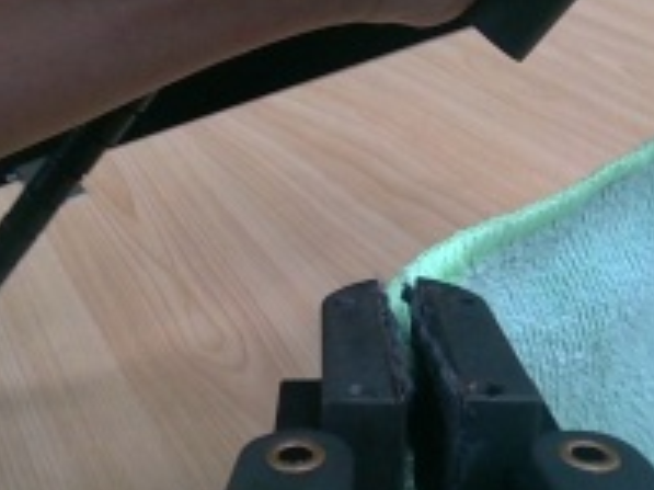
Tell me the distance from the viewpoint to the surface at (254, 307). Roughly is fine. around 284 mm
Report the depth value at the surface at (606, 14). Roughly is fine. around 496 mm
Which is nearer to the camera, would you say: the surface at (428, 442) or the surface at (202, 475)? the surface at (428, 442)
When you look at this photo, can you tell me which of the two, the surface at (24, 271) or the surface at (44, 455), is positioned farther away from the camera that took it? the surface at (24, 271)
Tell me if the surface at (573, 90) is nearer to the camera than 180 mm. nope
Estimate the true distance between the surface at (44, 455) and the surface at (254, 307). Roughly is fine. around 94 mm
